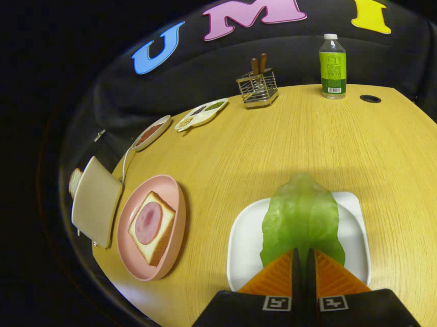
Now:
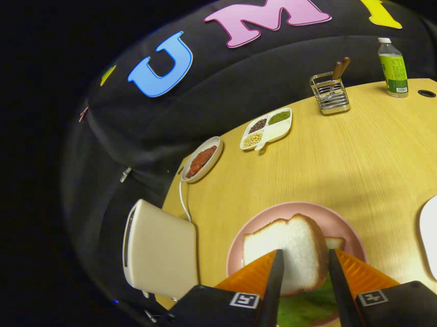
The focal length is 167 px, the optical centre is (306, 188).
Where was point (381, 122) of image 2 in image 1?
[285, 119]
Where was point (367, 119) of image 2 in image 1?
[275, 115]
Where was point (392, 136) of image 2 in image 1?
[281, 133]
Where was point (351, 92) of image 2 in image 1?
[289, 90]
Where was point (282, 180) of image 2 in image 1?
[179, 159]
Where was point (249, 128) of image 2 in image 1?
[192, 112]
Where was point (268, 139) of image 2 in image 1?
[193, 124]
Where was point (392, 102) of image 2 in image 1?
[317, 102]
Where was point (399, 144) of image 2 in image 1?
[280, 141]
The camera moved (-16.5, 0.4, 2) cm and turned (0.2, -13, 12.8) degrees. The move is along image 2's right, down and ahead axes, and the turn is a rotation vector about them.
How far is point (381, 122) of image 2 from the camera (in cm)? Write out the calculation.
In image 1: (285, 119)
Lens distortion: too large to triangulate
Depth ≈ 30.1 cm
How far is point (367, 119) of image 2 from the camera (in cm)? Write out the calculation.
In image 1: (275, 115)
Lens distortion: too large to triangulate
Depth ≈ 32.5 cm
